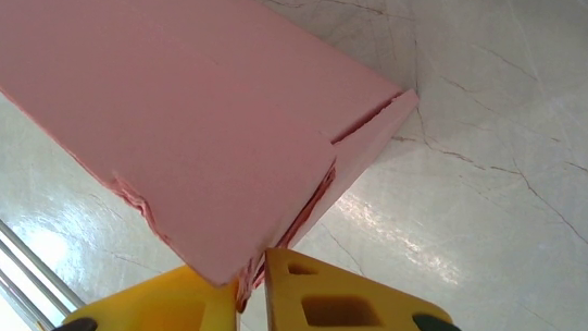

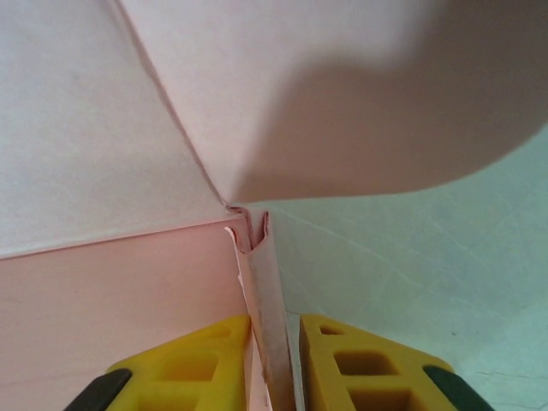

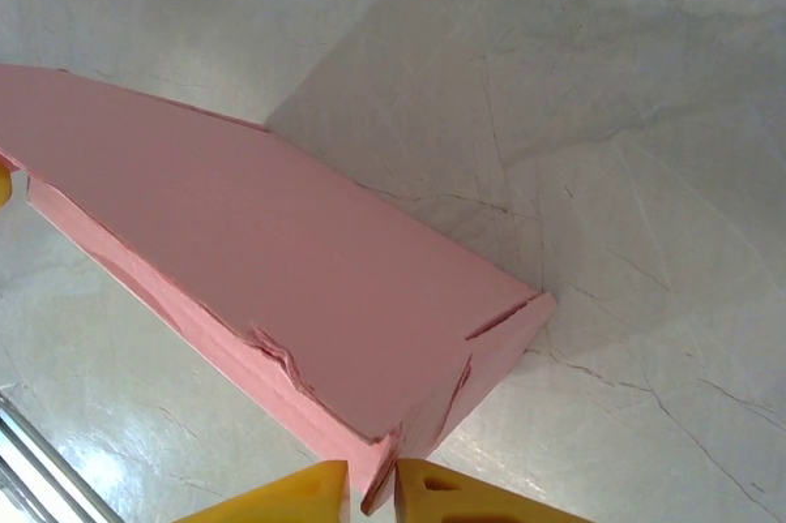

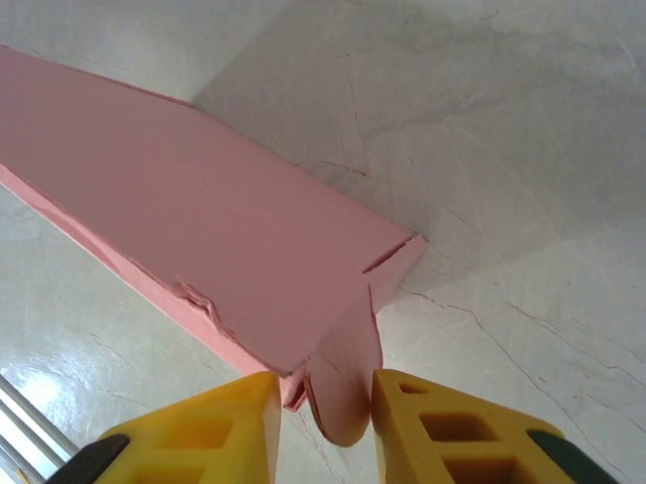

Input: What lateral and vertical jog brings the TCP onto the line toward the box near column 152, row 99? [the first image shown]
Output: 2.1 cm left, 3.5 cm up
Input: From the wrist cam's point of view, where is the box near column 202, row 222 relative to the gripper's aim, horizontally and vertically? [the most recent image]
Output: 3.0 cm left, 3.4 cm up
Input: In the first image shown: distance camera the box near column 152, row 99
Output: 9.0 cm
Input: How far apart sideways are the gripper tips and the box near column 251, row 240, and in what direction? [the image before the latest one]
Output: 2.4 cm left
